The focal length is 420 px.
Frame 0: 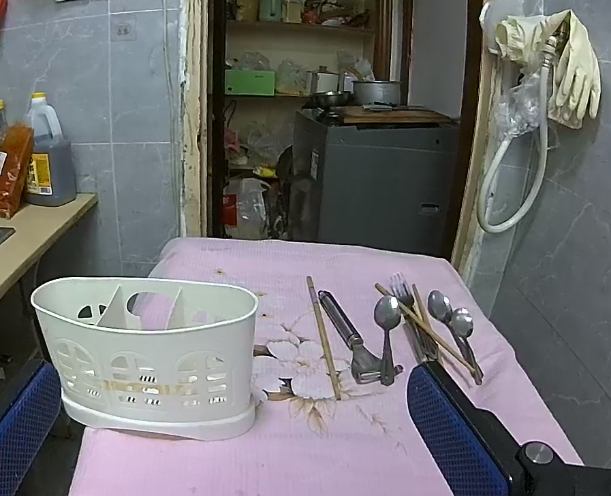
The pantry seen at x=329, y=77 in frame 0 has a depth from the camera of 2015 mm.
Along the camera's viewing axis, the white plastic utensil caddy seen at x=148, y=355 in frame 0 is 289 mm out.
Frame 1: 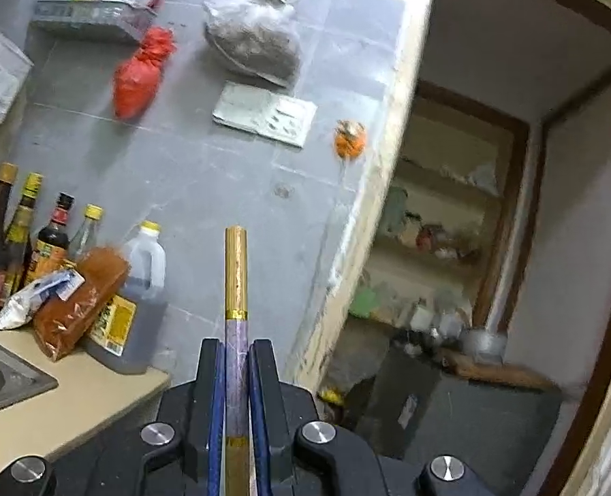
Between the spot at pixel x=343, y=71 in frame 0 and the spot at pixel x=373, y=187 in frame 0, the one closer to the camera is the spot at pixel x=373, y=187 in frame 0.
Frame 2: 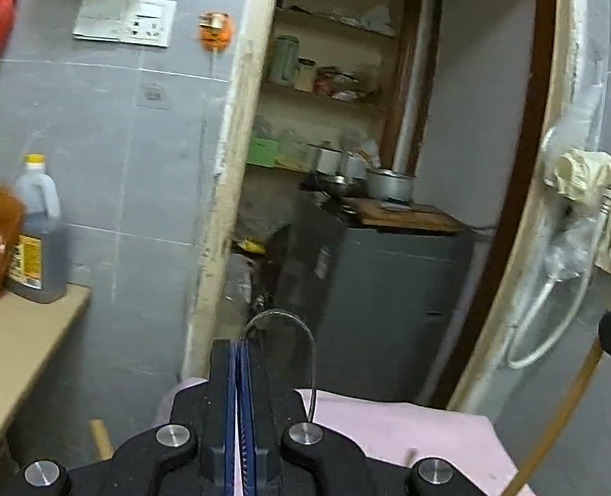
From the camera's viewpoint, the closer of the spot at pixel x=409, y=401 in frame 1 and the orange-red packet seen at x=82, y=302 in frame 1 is the orange-red packet seen at x=82, y=302 in frame 1.
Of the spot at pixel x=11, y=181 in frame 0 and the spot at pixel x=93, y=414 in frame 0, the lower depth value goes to the spot at pixel x=93, y=414 in frame 0.
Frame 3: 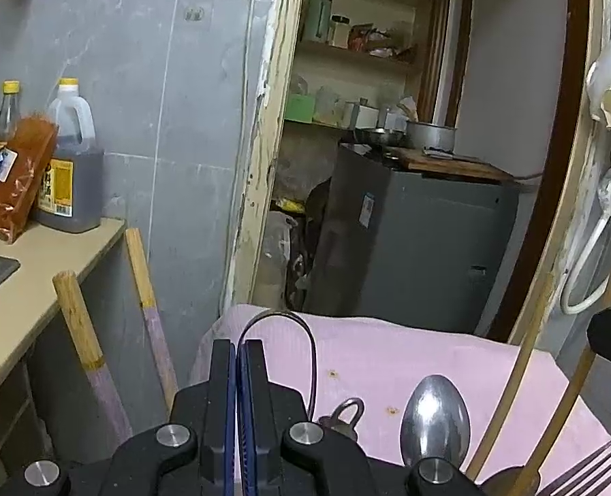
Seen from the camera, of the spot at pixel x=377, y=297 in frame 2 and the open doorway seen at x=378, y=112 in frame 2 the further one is the open doorway seen at x=378, y=112 in frame 2.
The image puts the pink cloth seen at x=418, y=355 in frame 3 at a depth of 497 mm.
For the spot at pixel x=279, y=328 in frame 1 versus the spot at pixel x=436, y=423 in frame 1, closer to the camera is the spot at pixel x=279, y=328 in frame 1.
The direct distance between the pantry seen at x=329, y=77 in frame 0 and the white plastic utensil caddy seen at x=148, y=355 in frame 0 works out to 1985 mm.
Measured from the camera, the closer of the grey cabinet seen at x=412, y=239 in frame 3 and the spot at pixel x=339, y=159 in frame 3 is the grey cabinet seen at x=412, y=239 in frame 3.
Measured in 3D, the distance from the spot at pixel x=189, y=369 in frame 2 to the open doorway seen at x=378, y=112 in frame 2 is 1673 mm.
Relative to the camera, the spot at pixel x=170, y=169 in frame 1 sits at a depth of 733 mm.
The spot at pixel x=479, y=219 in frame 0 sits 897 mm from the camera.
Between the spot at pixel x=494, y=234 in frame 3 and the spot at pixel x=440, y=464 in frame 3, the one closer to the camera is the spot at pixel x=440, y=464 in frame 3.
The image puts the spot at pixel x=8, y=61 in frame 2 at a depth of 562 mm.
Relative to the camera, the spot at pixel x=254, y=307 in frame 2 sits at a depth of 1794 mm.
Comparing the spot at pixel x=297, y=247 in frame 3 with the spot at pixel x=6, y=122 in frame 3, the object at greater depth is the spot at pixel x=297, y=247 in frame 3.
